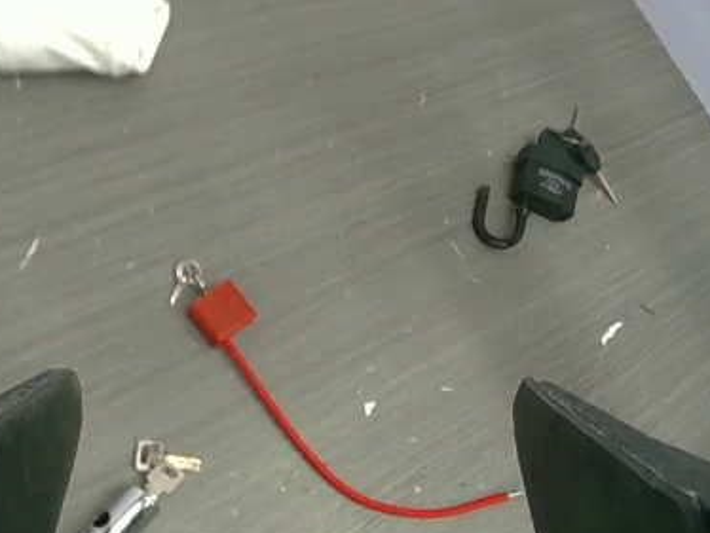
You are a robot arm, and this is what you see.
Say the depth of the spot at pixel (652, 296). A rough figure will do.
66 cm

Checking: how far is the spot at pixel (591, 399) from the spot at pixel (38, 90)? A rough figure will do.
47 cm

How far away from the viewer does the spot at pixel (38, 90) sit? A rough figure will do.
49 cm

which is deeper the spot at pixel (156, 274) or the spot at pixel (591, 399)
the spot at pixel (591, 399)

